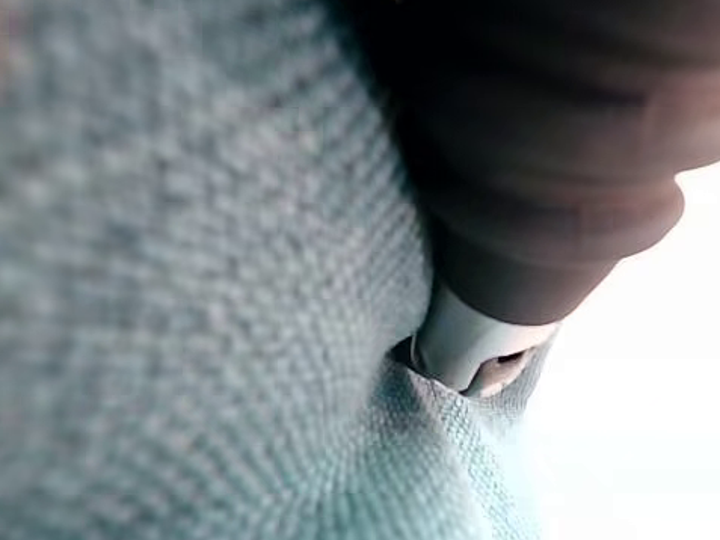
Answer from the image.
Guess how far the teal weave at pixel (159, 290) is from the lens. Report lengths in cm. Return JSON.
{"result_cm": 5.2}
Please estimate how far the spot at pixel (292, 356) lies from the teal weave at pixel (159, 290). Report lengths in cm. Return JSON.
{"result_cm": 2.1}
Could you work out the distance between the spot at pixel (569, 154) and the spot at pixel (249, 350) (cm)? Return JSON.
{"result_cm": 5.0}
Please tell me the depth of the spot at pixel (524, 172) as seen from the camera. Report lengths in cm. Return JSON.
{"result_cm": 6.4}
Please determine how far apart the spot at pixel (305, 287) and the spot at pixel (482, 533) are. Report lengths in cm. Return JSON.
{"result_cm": 5.6}
